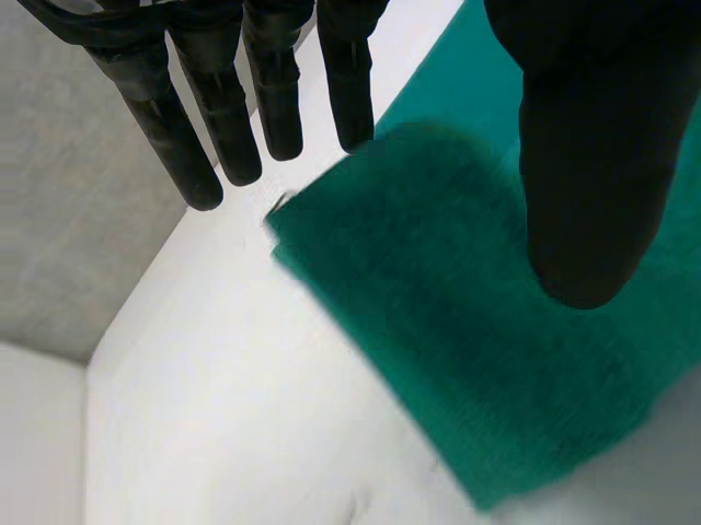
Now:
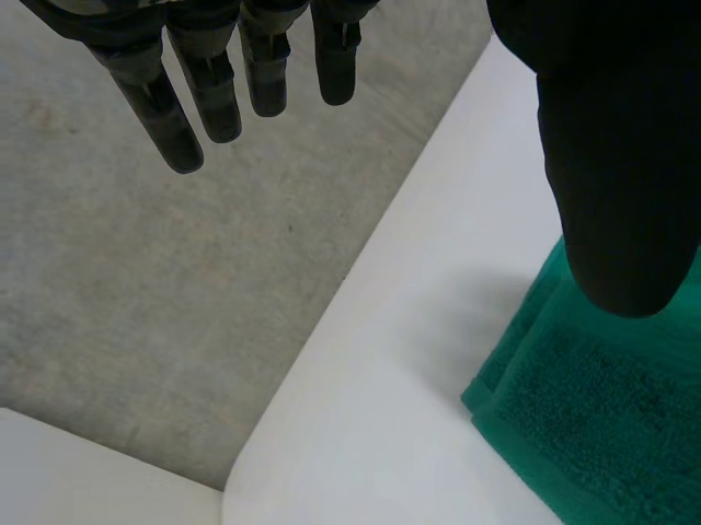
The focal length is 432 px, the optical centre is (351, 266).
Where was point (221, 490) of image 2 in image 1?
[86, 365]
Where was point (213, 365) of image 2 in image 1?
[73, 259]
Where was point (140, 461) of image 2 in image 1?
[0, 343]
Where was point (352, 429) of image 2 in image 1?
[193, 307]
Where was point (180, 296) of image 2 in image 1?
[35, 194]
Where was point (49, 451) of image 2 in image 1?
out of view
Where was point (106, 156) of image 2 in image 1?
out of view
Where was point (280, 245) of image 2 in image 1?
[139, 153]
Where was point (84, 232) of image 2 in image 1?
out of view
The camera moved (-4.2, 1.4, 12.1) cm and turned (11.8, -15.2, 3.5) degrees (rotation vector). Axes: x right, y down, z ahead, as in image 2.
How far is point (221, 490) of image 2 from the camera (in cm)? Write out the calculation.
In image 1: (86, 365)
Lens distortion: small
With the camera's turn undone = (86, 365) rotated by (-11.8, 15.2, -3.5) degrees = (221, 460)
Disparity in y = 460 − 490 = -30 px
Pixels from centre = 460 − 266 = 194 px
Depth = (focal length × move down − pixels from centre × move ahead) / disparity = (432 × 1.4 − 194 × 12.1) / (-30) = (604.8 − 2347.4) / (-30) = -1742.6 / (-30) = 58.1 cm
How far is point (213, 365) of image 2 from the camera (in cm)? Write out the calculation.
In image 1: (73, 259)
Lens distortion: small
With the camera's turn undone = (73, 259) rotated by (-11.8, 15.2, -3.5) degrees = (213, 357)
Disparity in y = 357 − 365 = -8 px, too small to triangulate
Depth ≈ 57.0 cm
